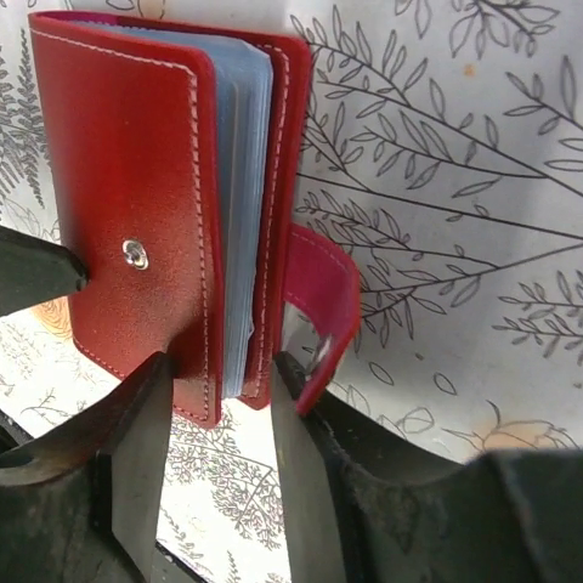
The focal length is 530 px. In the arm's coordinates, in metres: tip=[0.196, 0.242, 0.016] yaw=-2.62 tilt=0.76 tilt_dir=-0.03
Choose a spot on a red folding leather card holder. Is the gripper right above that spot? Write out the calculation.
Red folding leather card holder: pixel (126, 84)
Spot straight below the gripper: (220, 361)
Offset right in the image ≈ -0.010 m
Offset up in the image ≈ 0.075 m
Image right, in the arm's axes = (cos(yaw), sin(yaw)) = (cos(-2.62), sin(-2.62)) = (-0.867, -0.498)
Image up, in the arm's axes = (-sin(yaw), cos(yaw)) = (0.498, -0.867)
Move = offset right * image right + offset up * image up = -0.010 * (-0.867, -0.498) + 0.075 * (0.498, -0.867) = (0.046, -0.060) m
Goal = tip + move = (0.196, 0.242) + (0.046, -0.060) = (0.242, 0.182) m
Distance to move = sqrt(0.046^2 + (-0.060)^2) = 0.076 m
Lined up (within 0.02 m)? 0.076 >= 0.02, so no
